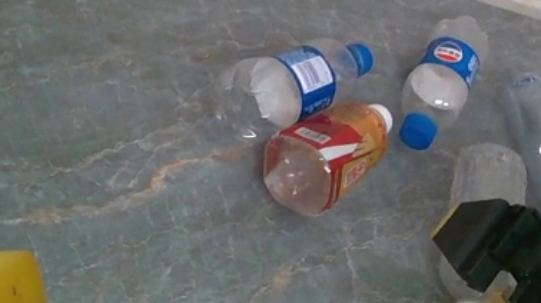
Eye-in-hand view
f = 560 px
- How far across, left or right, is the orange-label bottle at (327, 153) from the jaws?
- Right by 9 millimeters
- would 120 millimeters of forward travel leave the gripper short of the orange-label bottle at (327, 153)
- Yes
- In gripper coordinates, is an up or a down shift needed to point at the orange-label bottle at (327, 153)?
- Down
